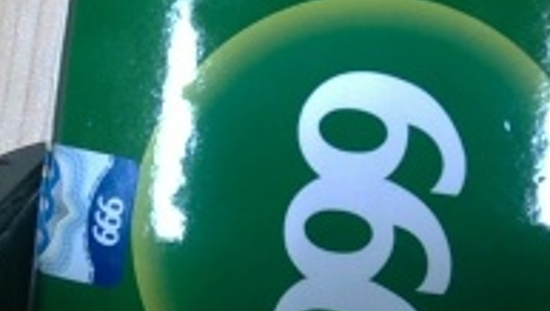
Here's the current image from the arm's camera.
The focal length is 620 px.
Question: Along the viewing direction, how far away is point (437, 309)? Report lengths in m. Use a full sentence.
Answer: From where the picture was taken, point (437, 309) is about 0.07 meters away.

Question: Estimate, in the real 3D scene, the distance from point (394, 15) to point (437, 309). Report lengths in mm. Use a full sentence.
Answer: Point (394, 15) and point (437, 309) sit about 35 millimeters from each other.

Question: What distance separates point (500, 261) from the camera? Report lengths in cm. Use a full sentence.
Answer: From the viewpoint of this photo, point (500, 261) is 7 centimeters away.

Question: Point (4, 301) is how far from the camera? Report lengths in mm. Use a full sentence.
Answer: Point (4, 301) appears at a camera distance of 72 millimeters.

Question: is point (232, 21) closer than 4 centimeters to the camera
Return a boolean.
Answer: false

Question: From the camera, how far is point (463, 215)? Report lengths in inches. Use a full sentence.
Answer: From the lens, point (463, 215) is about 3 inches away.

